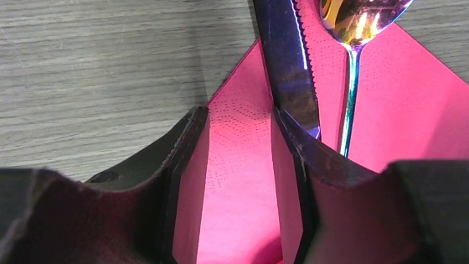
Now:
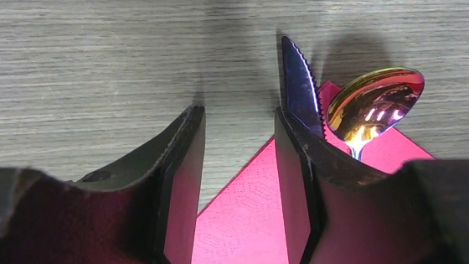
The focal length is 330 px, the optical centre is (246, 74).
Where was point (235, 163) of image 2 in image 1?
[215, 77]
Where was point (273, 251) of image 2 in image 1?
[264, 179]
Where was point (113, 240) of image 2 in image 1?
on the gripper
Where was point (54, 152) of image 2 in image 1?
out of view
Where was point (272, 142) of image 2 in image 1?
[255, 47]
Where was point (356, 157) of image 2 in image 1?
[354, 61]
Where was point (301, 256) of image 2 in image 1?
on the gripper
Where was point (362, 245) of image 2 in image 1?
on the gripper
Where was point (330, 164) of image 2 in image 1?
on the gripper
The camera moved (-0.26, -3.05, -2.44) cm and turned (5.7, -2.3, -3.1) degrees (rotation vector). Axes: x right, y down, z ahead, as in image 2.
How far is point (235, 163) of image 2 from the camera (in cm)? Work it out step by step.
Same point in image 1: (215, 77)
Lens distortion: small
Corrected for the turn = (215, 77) rotated by (-5.7, 2.3, 3.1) degrees = (227, 109)
Shift in y = 109 - 163 = -54 px
Pixels from centre = 109 - 74 = 35 px
Depth = (focal length × move down - pixels from centre × move ahead) / shift = (330 × (-3.05) - 35 × (-2.44)) / (-54) = (-1006.5 - (-85.4)) / (-54) = -921.1 / (-54) = 17.1 cm
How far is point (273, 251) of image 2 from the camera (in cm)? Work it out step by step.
Same point in image 1: (264, 179)
Lens distortion: small
Corrected for the turn = (264, 179) rotated by (-5.7, 2.3, 3.1) degrees = (271, 218)
Shift in y = 218 - 251 = -33 px
Pixels from centre = 218 - 74 = 144 px
Depth = (focal length × move down - pixels from centre × move ahead) / shift = (330 × (-3.05) - 144 × (-2.44)) / (-33) = (-1006.5 - (-351.36)) / (-33) = -655.14 / (-33) = 19.9 cm
